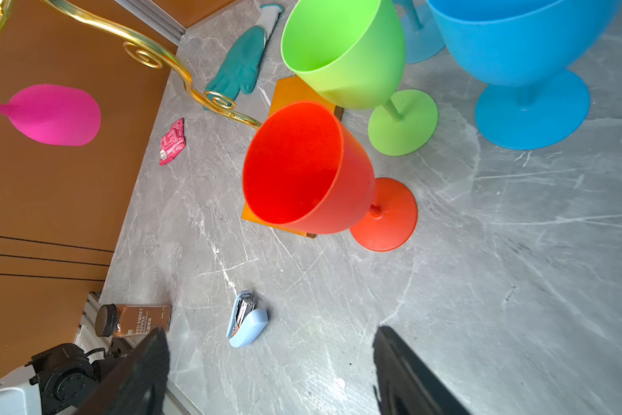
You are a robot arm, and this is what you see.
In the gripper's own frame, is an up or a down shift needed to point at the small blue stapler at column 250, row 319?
down

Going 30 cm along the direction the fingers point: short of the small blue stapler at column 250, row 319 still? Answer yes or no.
no

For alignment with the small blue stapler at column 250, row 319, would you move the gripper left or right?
left

